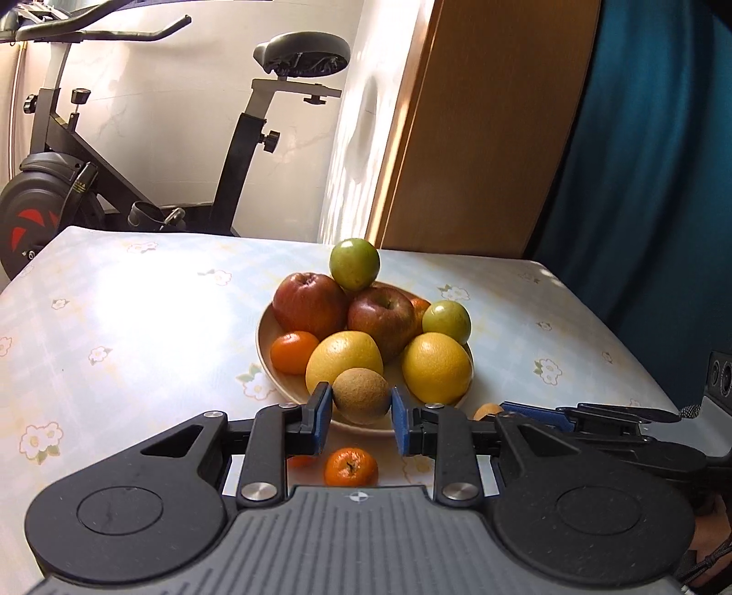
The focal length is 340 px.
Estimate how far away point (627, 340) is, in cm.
48.2
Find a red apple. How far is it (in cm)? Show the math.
Position in the image: (382, 318)
Edge pixels: (358, 294), (408, 342)
Size in the image = √((408 − 358)² + (342 − 294)²) = 69 px
Physical size ≈ 5.9 cm
Depth = focal length × physical size / size in the image = 340 × 5.9 / 69 = 29.1 cm
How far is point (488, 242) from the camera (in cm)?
60.0
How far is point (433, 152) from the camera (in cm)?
47.2
